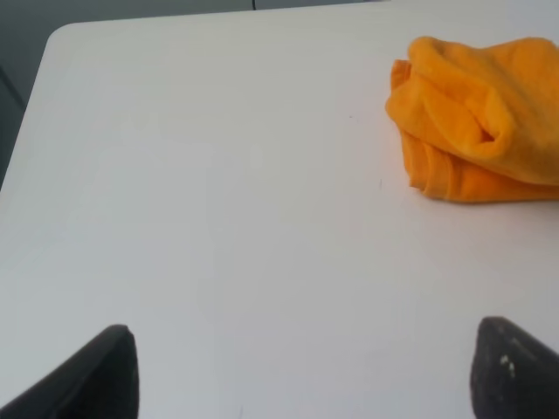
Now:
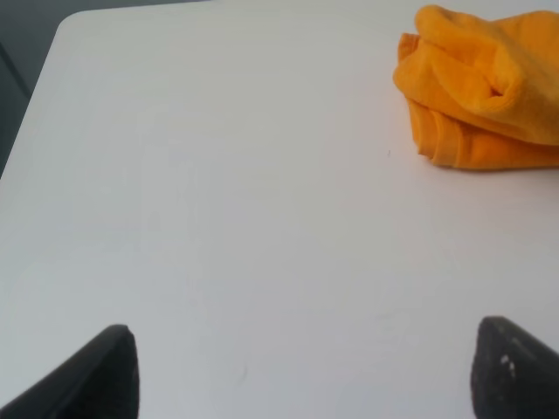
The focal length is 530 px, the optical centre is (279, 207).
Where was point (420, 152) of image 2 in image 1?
[412, 184]
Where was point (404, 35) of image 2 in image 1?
[397, 61]
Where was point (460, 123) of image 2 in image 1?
[451, 156]
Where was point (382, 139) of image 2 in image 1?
[374, 167]
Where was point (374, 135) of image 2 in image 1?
[367, 163]
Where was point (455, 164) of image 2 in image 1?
[446, 196]
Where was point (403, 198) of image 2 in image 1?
[395, 231]
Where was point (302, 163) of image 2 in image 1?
[296, 193]
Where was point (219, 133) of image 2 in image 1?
[214, 159]
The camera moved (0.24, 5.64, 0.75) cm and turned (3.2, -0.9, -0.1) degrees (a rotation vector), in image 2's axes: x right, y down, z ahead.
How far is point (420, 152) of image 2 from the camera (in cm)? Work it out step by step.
Same point in image 1: (412, 184)
Lens distortion: small
Without the rotation = (412, 184) rotated by (-3.2, 0.9, 0.1) degrees = (421, 214)
Parallax in y = 214 - 152 = 62 px
Pixels from centre = 214 - 207 = 7 px
Depth = (focal length × move down - pixels from centre × move ahead) / parallax = (530 × 5.64 - 7 × 0.75) / 62 = (2989.2 - 5.25) / 62 = 2983.95 / 62 = 48.1 cm
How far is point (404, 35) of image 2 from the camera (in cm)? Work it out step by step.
Same point in image 1: (397, 61)
Lens distortion: small
Without the rotation = (397, 61) rotated by (-3.2, 0.9, 0.1) degrees = (404, 92)
Parallax in y = 92 - 35 = 57 px
Pixels from centre = 92 - 207 = -115 px
Depth = (focal length × move down - pixels from centre × move ahead) / parallax = (530 × 5.64 - (-115) × 0.75) / 57 = (2989.2 - (-86.25)) / 57 = 3075.45 / 57 = 54.0 cm
